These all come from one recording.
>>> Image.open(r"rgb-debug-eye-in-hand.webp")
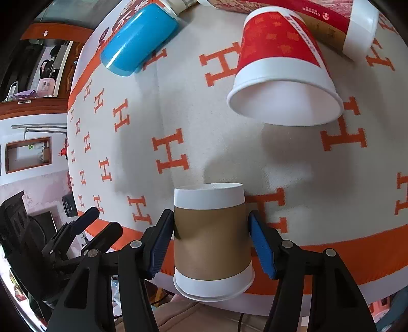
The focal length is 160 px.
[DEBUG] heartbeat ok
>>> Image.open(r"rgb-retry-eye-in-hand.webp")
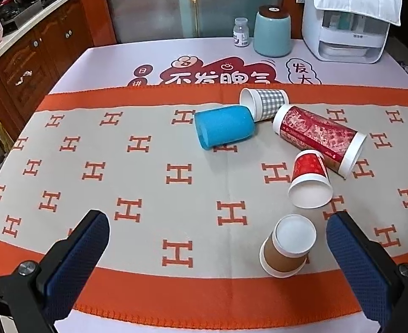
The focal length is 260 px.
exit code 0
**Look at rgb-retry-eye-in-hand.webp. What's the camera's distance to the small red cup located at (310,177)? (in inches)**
14.6

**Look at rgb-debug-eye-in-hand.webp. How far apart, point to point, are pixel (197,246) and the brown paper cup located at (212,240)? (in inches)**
0.4

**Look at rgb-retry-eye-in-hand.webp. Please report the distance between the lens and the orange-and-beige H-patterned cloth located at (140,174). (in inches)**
19.1

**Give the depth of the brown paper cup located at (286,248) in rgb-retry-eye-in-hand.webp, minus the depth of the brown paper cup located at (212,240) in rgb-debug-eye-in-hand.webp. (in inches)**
7.9

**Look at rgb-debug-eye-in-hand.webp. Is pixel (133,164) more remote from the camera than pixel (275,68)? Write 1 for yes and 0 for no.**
1

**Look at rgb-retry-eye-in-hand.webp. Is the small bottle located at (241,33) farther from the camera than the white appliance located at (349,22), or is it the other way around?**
small bottle

